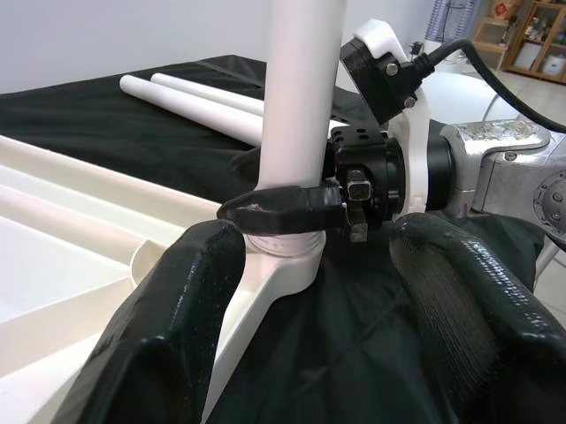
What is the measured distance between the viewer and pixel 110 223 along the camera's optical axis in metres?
0.25

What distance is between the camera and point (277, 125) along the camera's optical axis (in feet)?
0.61

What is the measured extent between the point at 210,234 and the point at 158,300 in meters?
0.03

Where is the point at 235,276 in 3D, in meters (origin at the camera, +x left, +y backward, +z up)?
(0.013, -0.090, -0.016)

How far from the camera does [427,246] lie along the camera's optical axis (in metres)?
0.08

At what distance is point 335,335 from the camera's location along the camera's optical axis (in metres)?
0.24

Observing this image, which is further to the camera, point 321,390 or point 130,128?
point 130,128

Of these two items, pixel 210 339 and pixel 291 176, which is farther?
pixel 291 176

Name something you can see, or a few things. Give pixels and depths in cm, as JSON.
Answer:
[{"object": "socket", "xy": [284, 261], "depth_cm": 22.0}]

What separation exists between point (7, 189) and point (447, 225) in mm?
299

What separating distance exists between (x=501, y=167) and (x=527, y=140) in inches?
0.79

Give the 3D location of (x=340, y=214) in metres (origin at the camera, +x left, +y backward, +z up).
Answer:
(-0.028, -0.192, -0.001)

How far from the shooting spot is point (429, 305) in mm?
77

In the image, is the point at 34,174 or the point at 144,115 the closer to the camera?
the point at 34,174

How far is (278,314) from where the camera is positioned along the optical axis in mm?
250

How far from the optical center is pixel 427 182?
19.8 centimetres

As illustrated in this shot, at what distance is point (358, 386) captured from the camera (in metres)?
0.21

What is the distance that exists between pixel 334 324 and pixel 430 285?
18.2 centimetres
